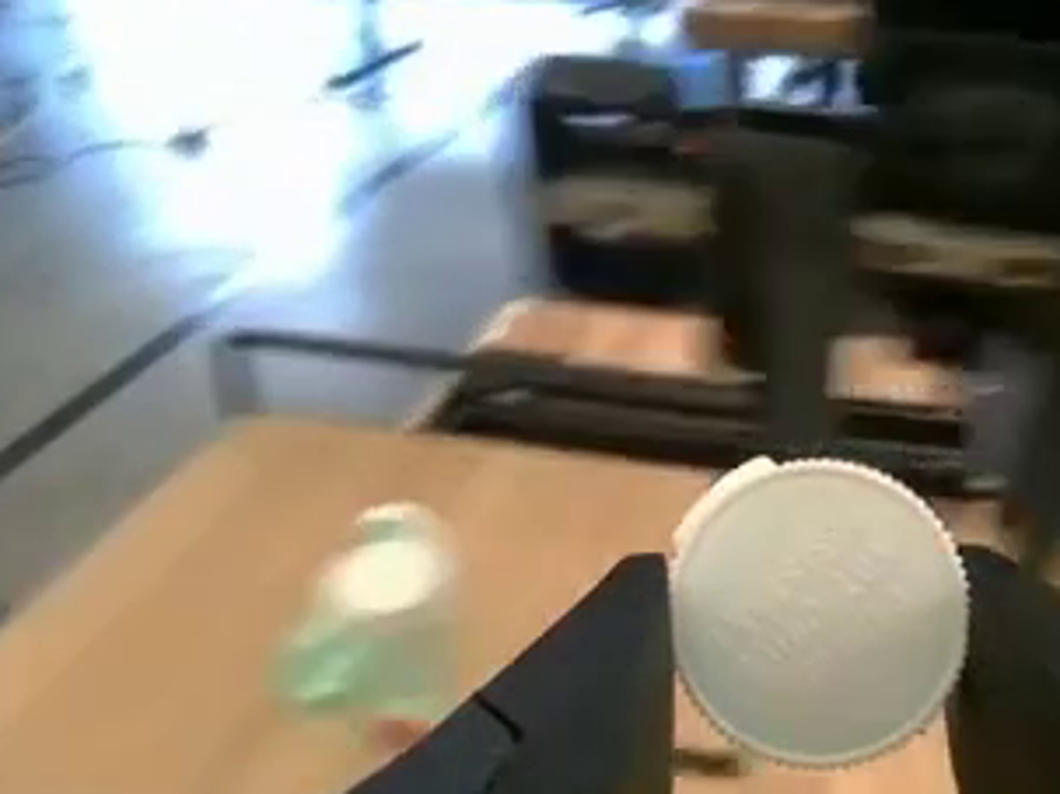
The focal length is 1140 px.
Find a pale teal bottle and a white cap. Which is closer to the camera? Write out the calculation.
Pale teal bottle: pixel (390, 575), depth ≈ 25.7 cm
White cap: pixel (816, 589), depth ≈ 9.9 cm
Depths: 9.9 < 25.7
Closer to the camera: white cap
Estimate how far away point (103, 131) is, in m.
3.70
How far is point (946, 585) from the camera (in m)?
0.10
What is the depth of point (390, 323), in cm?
263.4
